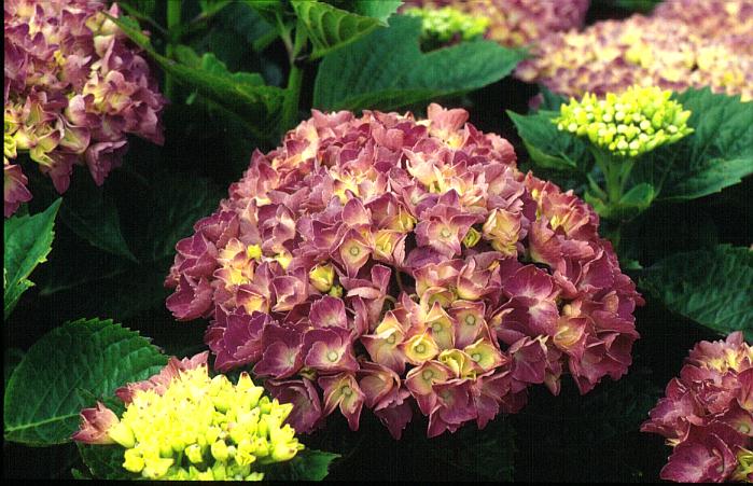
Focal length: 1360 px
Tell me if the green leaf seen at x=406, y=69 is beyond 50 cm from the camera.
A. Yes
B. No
A. Yes
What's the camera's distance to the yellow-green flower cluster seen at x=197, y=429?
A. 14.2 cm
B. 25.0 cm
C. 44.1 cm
C. 44.1 cm
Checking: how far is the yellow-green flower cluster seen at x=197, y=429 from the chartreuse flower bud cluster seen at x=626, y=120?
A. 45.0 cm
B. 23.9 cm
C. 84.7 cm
B. 23.9 cm
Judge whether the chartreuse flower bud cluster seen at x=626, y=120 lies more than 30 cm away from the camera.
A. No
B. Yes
B. Yes
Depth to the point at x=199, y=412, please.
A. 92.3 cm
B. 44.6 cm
B. 44.6 cm
